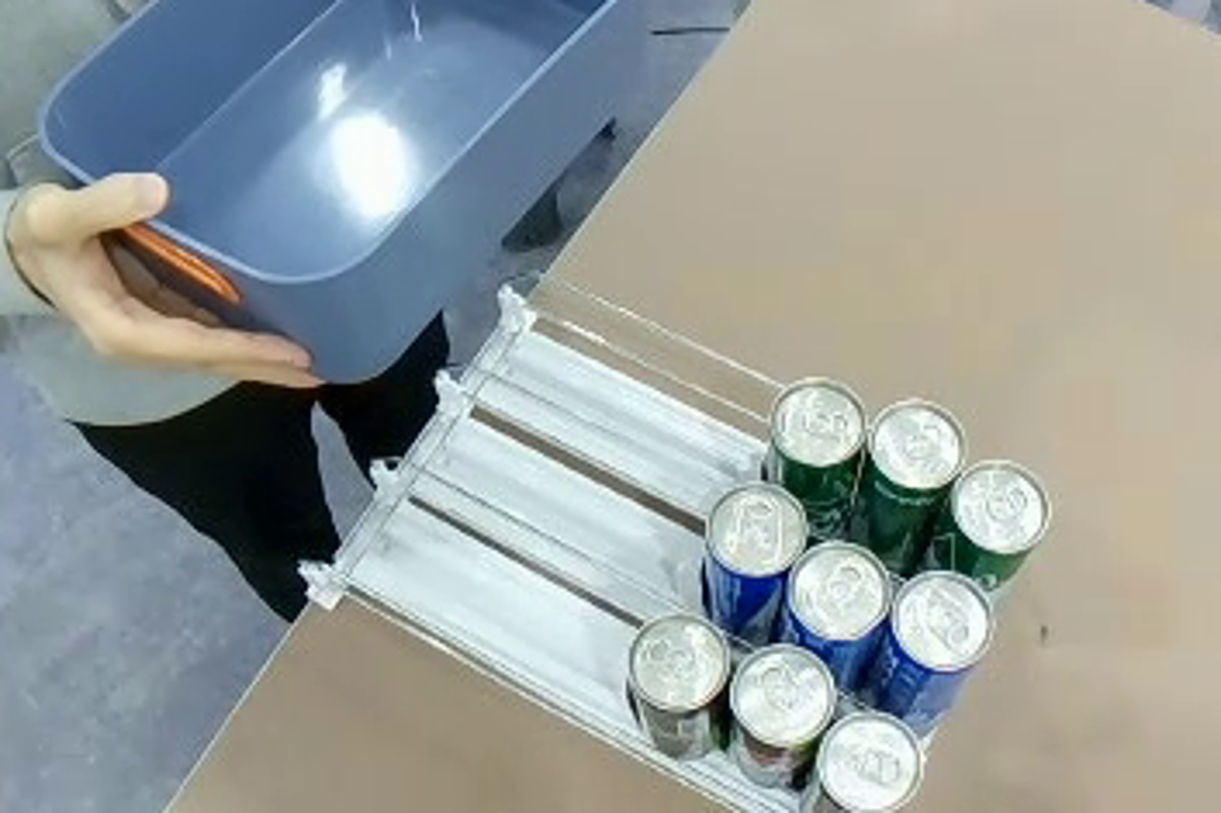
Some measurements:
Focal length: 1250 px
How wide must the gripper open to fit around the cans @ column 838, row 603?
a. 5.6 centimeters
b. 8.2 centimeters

a.

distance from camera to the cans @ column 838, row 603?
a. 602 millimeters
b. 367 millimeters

a.

